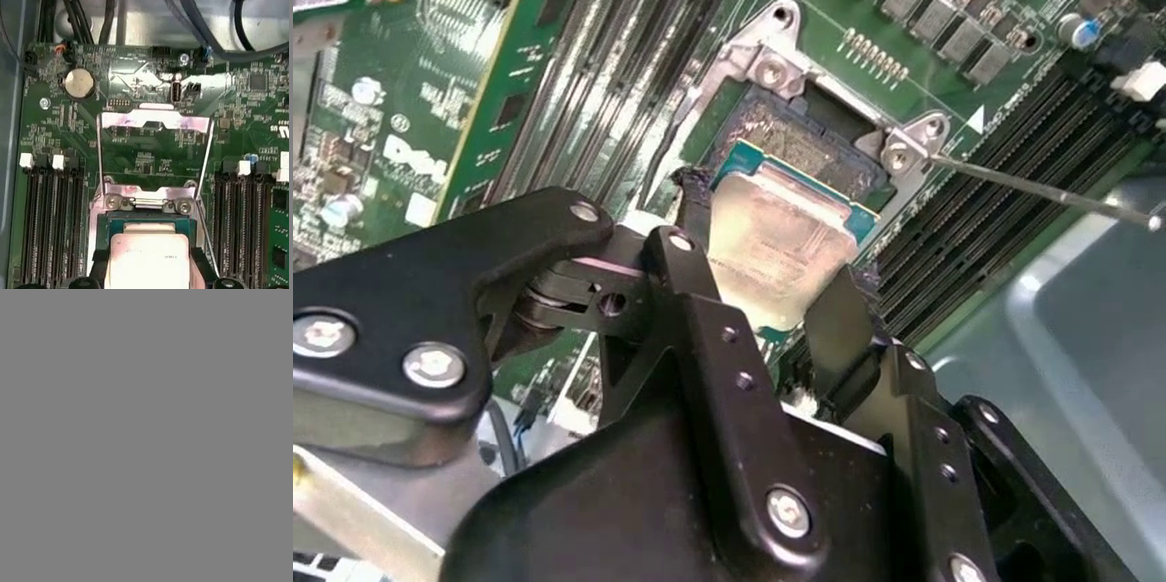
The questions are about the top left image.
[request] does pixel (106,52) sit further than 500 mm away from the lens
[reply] No.
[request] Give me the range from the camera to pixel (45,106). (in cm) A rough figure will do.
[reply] 19 cm.
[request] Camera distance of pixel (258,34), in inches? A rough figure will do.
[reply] 8 in.
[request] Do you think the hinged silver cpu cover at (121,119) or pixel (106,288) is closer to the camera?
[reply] Pixel (106,288).
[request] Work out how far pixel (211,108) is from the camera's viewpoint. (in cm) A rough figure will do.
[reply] 20 cm.
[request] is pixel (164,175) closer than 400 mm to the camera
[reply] Yes.
